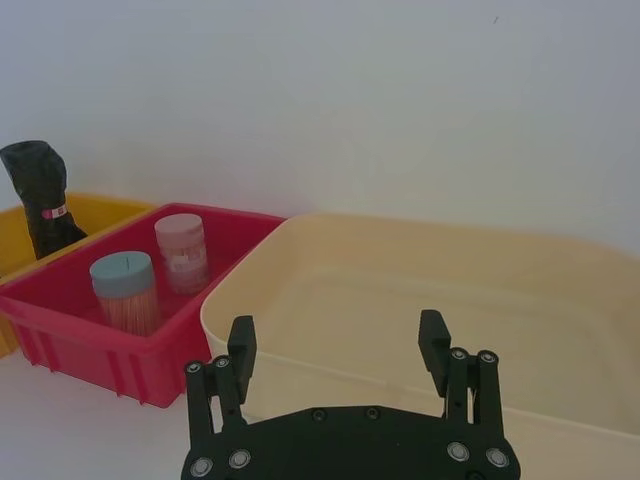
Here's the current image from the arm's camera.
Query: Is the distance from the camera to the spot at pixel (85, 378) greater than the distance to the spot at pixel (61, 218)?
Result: No
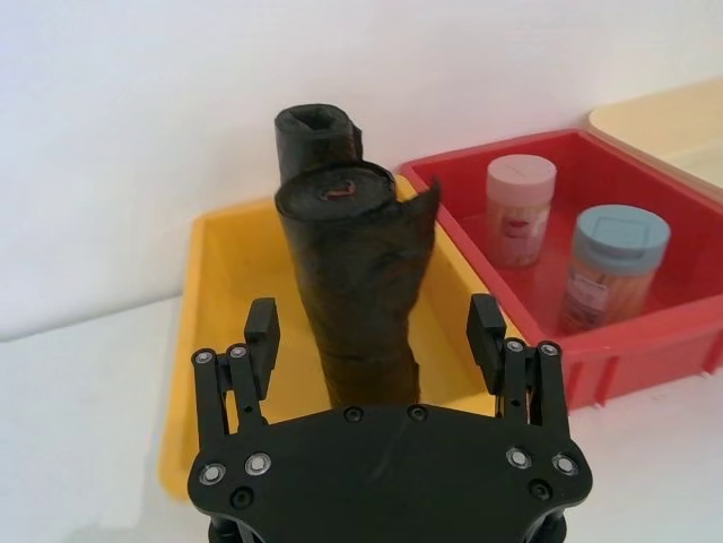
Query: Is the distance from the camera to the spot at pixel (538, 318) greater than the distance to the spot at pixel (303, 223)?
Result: Yes
